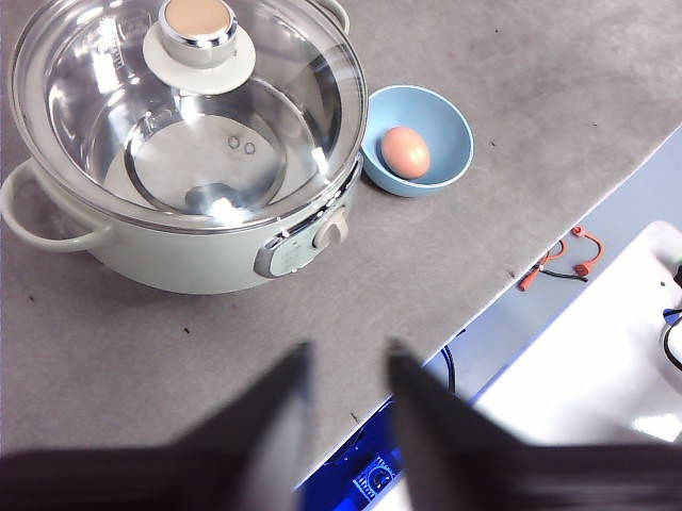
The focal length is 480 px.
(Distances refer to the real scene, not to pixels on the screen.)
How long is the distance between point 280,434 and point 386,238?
38.8cm

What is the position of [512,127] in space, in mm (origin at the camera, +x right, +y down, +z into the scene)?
(191, -151, 569)

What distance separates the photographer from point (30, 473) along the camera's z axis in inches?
2.10

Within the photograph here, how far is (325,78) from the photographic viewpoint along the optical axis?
1.308 ft

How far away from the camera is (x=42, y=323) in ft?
1.262

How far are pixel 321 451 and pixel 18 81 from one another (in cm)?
34.0

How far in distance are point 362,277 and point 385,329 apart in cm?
5.3

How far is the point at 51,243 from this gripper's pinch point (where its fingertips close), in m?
0.243

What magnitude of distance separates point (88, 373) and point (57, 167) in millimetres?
165

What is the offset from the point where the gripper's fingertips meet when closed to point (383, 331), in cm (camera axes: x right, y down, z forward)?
(3.1, 4.2, 30.5)

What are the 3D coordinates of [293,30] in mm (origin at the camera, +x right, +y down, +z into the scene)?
(-46, -187, 401)

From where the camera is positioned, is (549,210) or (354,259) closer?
(354,259)

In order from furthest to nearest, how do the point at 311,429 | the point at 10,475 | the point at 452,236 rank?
the point at 452,236 → the point at 311,429 → the point at 10,475

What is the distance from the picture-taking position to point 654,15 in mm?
713

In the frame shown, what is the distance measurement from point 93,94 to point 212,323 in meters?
0.200

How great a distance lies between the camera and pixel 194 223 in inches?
11.84

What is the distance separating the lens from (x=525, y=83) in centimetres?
60.2

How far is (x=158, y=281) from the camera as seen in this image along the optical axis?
1.200ft

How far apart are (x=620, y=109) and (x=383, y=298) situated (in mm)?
420

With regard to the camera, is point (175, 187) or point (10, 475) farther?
point (175, 187)

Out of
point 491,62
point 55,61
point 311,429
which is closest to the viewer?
point 55,61

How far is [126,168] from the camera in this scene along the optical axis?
1.309 ft

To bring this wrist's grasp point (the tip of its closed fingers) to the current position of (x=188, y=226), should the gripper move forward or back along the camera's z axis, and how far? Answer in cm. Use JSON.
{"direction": "forward", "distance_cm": 16.7}

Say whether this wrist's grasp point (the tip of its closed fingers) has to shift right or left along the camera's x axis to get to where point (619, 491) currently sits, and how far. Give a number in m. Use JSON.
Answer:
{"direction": "right", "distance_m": 0.029}

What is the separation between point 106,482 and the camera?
5.2cm

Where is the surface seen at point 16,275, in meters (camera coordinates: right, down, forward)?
(-0.270, 0.016, 0.395)

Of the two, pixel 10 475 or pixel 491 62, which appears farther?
pixel 491 62
